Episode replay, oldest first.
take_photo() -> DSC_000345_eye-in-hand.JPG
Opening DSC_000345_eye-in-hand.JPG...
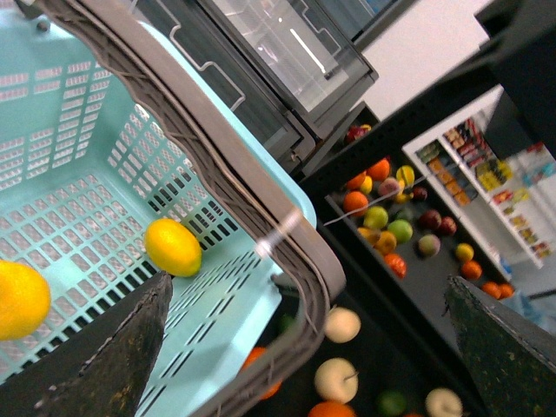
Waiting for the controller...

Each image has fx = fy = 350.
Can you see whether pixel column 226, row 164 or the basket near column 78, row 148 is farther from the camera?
the basket near column 78, row 148

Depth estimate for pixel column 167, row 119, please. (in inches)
6 inches

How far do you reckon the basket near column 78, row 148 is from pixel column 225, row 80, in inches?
21 inches

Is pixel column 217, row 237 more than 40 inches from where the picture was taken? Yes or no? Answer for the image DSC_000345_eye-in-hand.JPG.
no

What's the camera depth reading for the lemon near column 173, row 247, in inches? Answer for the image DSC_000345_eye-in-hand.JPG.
16 inches

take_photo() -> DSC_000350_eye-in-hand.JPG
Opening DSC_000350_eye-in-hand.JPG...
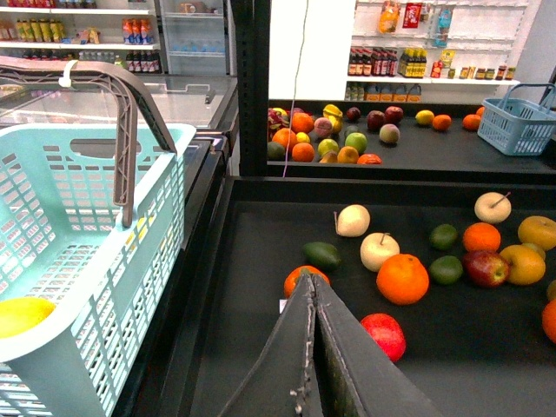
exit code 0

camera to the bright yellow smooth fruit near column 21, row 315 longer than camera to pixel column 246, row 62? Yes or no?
no

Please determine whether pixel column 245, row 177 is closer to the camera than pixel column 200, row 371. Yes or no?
no

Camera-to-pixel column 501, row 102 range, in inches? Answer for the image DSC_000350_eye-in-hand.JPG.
57 inches

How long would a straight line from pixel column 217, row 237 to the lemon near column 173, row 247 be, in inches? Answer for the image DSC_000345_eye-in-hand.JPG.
2 inches

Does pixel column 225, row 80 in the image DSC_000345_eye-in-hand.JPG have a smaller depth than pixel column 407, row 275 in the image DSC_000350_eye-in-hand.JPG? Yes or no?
no

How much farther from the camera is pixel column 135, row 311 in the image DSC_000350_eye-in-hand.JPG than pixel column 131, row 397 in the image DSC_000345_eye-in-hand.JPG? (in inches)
11 inches

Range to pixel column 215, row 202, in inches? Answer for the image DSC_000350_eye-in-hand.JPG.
33 inches

